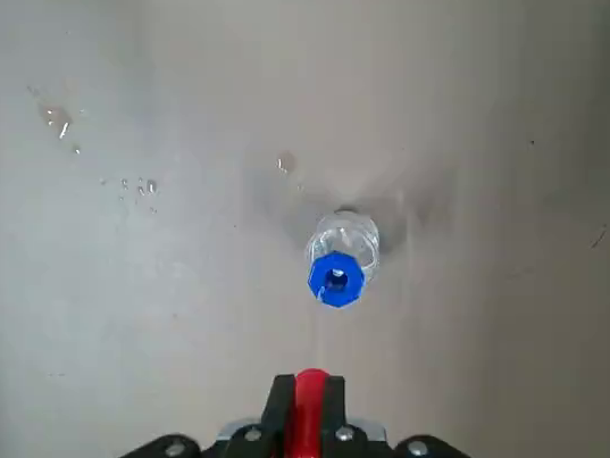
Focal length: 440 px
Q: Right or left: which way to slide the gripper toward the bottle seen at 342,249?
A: right
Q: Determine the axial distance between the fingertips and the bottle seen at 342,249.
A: around 14.4 cm
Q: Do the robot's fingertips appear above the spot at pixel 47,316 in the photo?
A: no
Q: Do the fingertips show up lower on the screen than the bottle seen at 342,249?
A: yes
